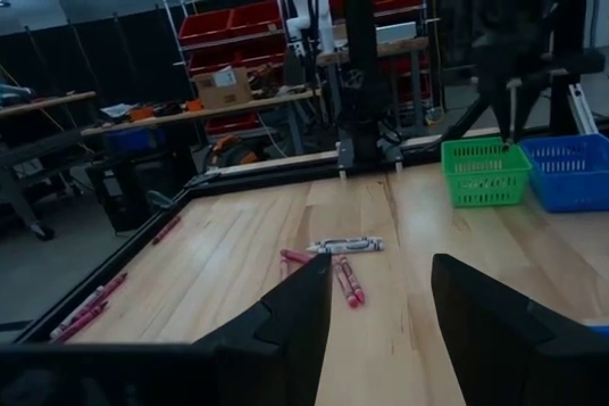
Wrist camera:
Q1. If the camera pans steadily, which direction, left or right, keeps the red-pink crayon at (97, 311) in view the longest?
A1. left

Q2. Would moving the gripper right in the camera's view bring it closer to the red-pink crayon at (97, 311)?
A2. no

